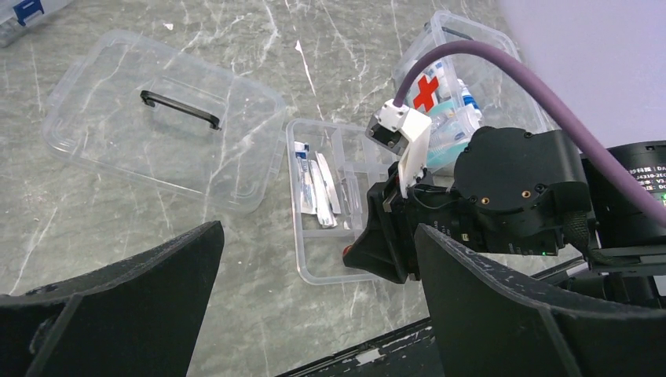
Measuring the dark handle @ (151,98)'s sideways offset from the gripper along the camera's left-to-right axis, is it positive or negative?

negative

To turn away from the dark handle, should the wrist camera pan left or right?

right

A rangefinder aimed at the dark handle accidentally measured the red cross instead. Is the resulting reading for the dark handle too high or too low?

too high

